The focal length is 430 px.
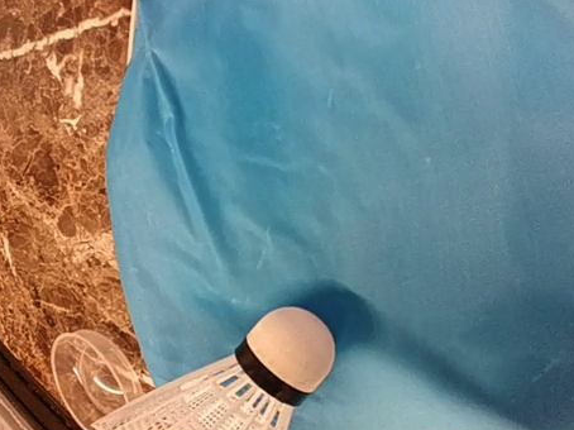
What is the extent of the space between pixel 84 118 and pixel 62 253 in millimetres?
73

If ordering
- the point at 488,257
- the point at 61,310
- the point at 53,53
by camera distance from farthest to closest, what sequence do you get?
1. the point at 61,310
2. the point at 53,53
3. the point at 488,257

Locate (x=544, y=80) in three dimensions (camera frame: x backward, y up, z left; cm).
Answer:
(-9.1, 3.4, -6.3)

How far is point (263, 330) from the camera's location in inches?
4.83

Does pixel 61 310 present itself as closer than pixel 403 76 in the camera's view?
No

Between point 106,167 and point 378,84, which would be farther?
point 106,167

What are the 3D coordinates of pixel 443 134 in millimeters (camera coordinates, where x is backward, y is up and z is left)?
(-108, 21, -41)

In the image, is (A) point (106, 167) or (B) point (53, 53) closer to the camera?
(A) point (106, 167)

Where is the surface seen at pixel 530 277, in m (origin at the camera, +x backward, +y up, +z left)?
(-0.099, -0.016, -0.063)

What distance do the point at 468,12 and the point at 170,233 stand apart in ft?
0.390

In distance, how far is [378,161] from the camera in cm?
11.8

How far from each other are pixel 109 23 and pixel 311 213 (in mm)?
132

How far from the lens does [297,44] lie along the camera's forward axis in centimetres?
12.3

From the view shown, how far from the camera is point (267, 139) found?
132mm

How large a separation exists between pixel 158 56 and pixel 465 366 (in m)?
0.141

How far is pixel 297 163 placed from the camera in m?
0.130

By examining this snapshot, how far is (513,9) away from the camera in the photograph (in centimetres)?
9.2

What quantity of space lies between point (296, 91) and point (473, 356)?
9.2 cm

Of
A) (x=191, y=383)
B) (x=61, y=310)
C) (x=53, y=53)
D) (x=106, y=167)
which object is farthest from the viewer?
(x=61, y=310)

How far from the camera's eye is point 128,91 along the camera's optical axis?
0.149 meters

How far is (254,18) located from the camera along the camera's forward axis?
0.128 m

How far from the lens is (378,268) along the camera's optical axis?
0.122 meters

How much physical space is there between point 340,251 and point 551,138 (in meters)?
0.067
